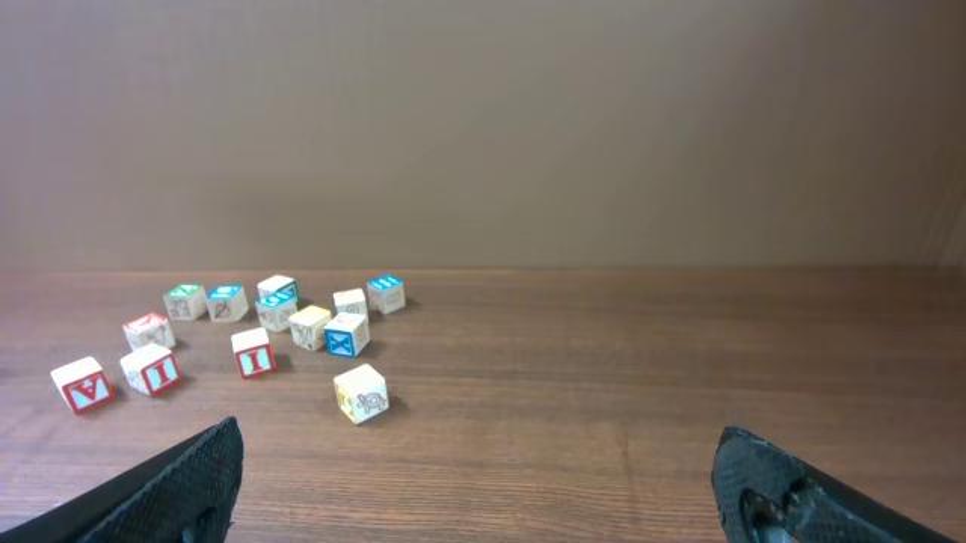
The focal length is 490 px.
Relative to my fingers, the cream cube at 310,322 is on my left.
In the gripper's forward direction, the gap from the tips to the cream cube at 310,322 measures 13.1 in.
